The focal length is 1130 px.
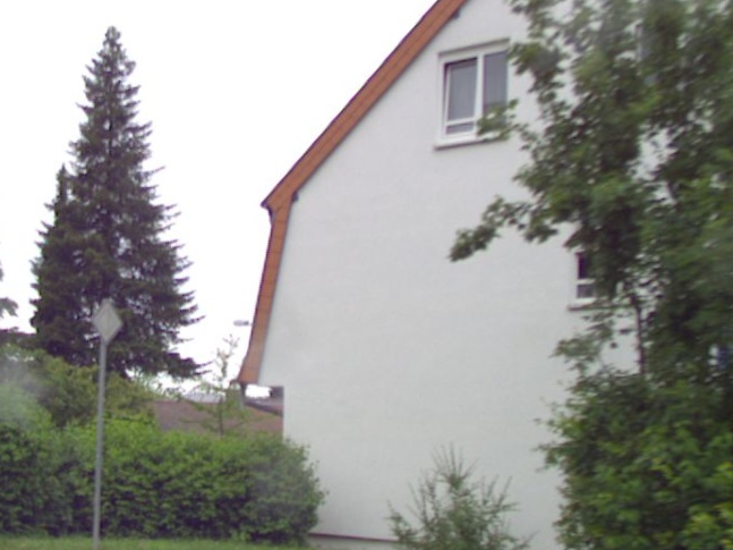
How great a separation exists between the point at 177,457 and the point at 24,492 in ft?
8.89

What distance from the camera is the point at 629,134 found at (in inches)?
416

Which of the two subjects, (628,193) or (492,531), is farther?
(492,531)

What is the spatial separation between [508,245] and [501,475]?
11.5ft

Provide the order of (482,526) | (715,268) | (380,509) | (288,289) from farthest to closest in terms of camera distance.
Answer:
1. (288,289)
2. (380,509)
3. (482,526)
4. (715,268)

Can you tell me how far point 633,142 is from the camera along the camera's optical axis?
10722 mm

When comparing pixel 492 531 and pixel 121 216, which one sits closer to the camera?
pixel 492 531

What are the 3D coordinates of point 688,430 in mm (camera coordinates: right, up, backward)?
(2524, -1248, -9899)

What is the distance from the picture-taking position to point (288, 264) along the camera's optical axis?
68.1ft

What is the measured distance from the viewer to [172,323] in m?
45.4

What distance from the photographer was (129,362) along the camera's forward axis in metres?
42.2

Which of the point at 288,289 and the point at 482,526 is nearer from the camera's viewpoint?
the point at 482,526

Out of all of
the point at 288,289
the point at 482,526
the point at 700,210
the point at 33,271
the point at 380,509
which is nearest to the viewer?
the point at 700,210

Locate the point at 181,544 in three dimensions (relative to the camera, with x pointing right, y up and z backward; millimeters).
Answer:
(-2443, -3497, -14829)

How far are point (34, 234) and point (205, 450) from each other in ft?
97.4

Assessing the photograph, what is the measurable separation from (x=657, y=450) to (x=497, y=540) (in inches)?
303

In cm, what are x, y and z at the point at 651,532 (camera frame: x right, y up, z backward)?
(235, -214, -1017)

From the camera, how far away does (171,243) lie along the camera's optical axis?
46.8 metres

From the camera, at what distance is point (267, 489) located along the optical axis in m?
18.1

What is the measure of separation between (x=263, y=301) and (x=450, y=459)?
450 centimetres

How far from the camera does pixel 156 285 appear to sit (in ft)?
145

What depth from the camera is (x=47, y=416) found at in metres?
16.8

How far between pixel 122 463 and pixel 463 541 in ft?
17.3
